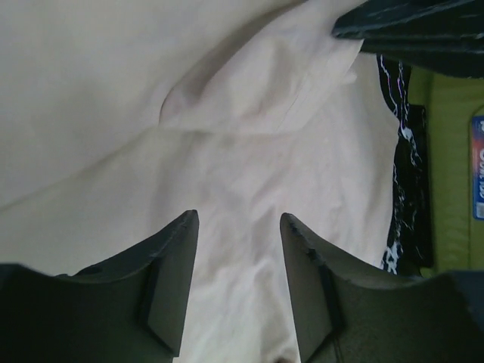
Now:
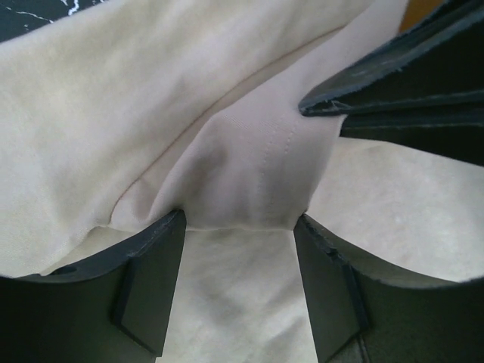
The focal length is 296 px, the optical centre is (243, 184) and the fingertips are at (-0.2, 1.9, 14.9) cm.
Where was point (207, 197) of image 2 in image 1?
[235, 106]
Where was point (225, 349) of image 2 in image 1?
[233, 227]
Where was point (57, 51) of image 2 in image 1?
out of view
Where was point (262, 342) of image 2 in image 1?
[251, 223]
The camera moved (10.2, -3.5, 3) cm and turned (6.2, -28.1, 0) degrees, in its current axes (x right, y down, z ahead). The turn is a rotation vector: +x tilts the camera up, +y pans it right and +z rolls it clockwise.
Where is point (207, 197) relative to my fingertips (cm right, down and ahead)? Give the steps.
Match in image 1: (235, 106)
Lens distortion: small
Without the rotation = (235, 106) rotated by (-6.2, 28.1, 0) degrees = (389, 133)
Shift in x = 389 − 207 = 182 px
Pixels from centre = 389 − 243 = 146 px
Depth = (focal length × move right − pixels from centre × move ahead) / shift = (296 × 10.2 − 146 × 3) / 182 = (3019.2 − 438) / 182 = 2581.2 / 182 = 14.2 cm
Right of the camera = (x − centre x) × depth / focal length = (207 − 243) × 14.2 / 296 = -1.7 cm
Down from the camera = (y − centre y) × depth / focal length = (197 − 184) × 14.2 / 296 = 0.6 cm
From the fingertips = (right, down, depth) − fingertips = (-1.7, 0.6, 14.2) − (-0.2, 1.9, 14.9) = (-1.5, -1.3, -0.7) cm
Between the fingers? maybe
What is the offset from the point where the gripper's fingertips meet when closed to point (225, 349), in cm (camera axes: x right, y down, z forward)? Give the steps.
Match in image 1: (233, 227)
Lens distortion: small
Without the rotation = (233, 227) rotated by (-6.2, 28.1, 0) degrees = (390, 268)
Shift in x = 390 − 225 = 165 px
Pixels from centre = 390 − 243 = 147 px
Depth = (focal length × move right − pixels from centre × move ahead) / shift = (296 × 10.2 − 147 × 3) / 165 = (3019.2 − 441) / 165 = 2578.2 / 165 = 15.6 cm
Right of the camera = (x − centre x) × depth / focal length = (225 − 243) × 15.6 / 296 = -0.9 cm
Down from the camera = (y − centre y) × depth / focal length = (349 − 184) × 15.6 / 296 = 8.7 cm
From the fingertips = (right, down, depth) − fingertips = (-0.9, 8.7, 15.6) − (-0.2, 1.9, 14.9) = (-0.7, 6.8, 0.7) cm
Between the fingers? no
